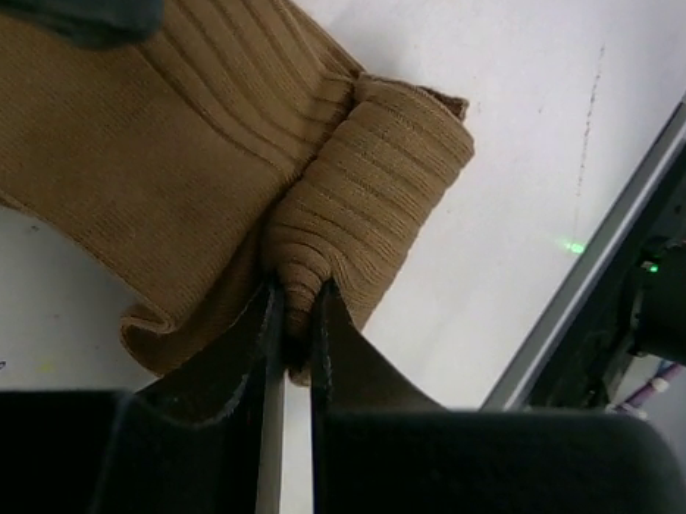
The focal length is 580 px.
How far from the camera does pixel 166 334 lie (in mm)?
135

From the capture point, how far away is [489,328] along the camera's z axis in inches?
10.01

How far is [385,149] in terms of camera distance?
0.142 m

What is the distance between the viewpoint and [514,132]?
23.0 centimetres

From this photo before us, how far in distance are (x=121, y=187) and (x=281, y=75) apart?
0.162 feet

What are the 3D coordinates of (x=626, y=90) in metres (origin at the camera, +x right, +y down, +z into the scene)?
(0.143, -0.084, 0.287)

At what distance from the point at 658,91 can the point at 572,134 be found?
0.093 meters

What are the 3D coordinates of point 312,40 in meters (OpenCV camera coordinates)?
(-0.008, -0.058, 0.151)

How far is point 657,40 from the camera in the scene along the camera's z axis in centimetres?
29.6

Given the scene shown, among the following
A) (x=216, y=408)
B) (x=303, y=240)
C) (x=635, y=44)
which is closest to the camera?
(x=216, y=408)

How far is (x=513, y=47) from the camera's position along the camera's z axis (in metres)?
0.215

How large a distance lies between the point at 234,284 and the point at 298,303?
23 mm

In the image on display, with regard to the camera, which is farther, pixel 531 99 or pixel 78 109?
pixel 531 99

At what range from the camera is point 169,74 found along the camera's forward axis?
0.409 ft

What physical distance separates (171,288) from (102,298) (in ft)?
0.062

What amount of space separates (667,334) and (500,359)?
10.5cm

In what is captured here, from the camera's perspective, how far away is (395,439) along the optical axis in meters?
0.033

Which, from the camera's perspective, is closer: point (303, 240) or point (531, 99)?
point (303, 240)

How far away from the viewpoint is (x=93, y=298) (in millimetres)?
133

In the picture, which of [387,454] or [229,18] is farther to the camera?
[229,18]

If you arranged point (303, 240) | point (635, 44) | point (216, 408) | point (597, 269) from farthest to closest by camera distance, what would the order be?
point (597, 269) > point (635, 44) > point (303, 240) > point (216, 408)

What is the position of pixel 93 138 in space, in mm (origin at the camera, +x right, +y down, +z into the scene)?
(-53, -25, 118)

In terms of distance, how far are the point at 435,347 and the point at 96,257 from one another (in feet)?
0.475
